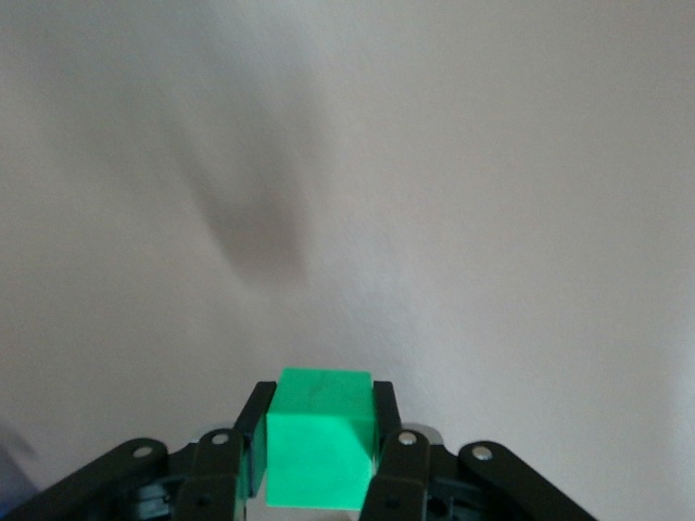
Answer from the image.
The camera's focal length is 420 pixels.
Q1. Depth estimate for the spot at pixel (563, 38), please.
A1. Roughly 21.0 centimeters.

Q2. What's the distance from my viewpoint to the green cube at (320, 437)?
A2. It's 12.6 centimeters away.

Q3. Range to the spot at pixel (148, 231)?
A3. That's 21.8 centimeters.

